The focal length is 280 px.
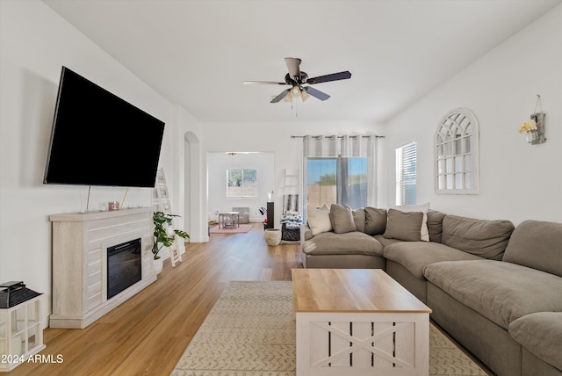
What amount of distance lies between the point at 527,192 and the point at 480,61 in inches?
64.0

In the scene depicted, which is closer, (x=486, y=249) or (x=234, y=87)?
(x=486, y=249)

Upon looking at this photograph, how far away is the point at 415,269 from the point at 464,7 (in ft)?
7.68

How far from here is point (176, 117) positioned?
5.05 metres

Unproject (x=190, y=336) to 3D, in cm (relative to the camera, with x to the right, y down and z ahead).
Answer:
(-73, 120, 227)

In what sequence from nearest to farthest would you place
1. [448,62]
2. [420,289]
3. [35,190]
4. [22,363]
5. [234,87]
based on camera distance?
[22,363] < [35,190] < [420,289] < [448,62] < [234,87]

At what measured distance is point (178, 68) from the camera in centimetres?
350

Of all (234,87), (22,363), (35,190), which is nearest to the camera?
(22,363)

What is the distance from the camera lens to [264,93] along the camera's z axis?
4.47 metres

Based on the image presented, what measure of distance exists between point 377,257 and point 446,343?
1.58 meters

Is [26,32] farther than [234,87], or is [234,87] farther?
[234,87]

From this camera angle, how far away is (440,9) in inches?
92.8

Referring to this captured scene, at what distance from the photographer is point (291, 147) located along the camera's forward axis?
21.1 ft

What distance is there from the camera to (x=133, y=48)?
303 centimetres

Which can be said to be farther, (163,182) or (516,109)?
(163,182)

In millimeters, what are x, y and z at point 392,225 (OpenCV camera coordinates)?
(1577, 530, 3951)

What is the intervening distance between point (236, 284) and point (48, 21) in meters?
3.20

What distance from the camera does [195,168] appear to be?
625 centimetres

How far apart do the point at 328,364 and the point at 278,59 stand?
3036mm

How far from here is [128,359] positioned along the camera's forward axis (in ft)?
6.37

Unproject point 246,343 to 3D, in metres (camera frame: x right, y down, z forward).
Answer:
(-0.27, 1.19, 2.13)

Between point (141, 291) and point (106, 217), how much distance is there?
44.2 inches

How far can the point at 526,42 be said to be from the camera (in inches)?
104
